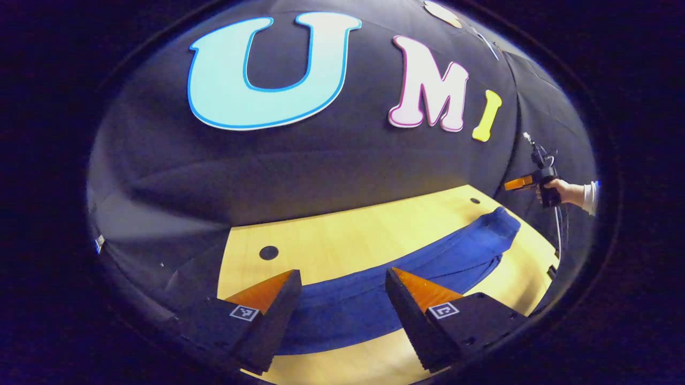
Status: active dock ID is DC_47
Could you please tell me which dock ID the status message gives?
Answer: The active dock ID is DC_47.
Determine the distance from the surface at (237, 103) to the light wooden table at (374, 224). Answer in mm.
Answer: 490 millimeters
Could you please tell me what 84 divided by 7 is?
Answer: 84 divided by 7 is 12.
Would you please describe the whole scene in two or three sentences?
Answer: A long piece of dark blue fabric lies across a light wooden table, with two black and orange gripper jaws in the foreground. On the right, a hand holds another black device with an orange tip. Behind the table, a black backdrop carries a light blue U, a pink M and a yellow I.
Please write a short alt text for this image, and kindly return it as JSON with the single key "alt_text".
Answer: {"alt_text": "Wide-angle gripper view of blue fabric on a wooden table, with the letters U, M and I on a dark backdrop"}
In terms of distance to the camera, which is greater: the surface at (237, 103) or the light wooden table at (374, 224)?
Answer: the light wooden table at (374, 224)
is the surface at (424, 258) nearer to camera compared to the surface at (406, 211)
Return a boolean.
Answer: true
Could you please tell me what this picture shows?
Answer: A fisheye view shows a gripper's two jaws in front of a piece of dark blue fabric on a light wooden table, with large colourful letters on a black backdrop behind it.
